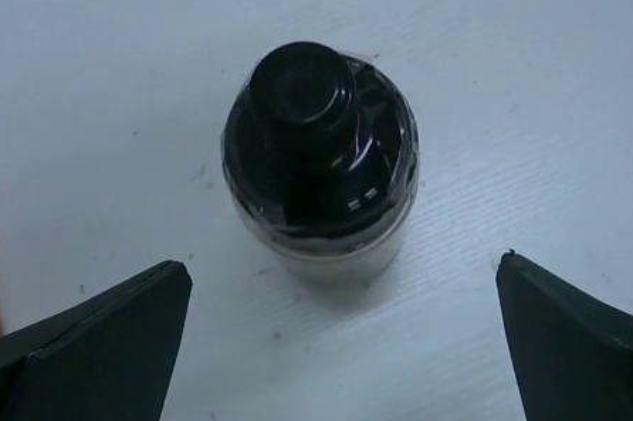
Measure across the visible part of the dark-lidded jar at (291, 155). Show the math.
Actual size ≈ 5.8 cm
Opposite edges: (224, 135), (415, 192)
Size in the image = √((415 − 224)² + (192 − 135)²) = 199 px
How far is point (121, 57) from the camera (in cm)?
28.9
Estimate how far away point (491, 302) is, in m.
0.252
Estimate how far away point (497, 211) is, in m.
0.263
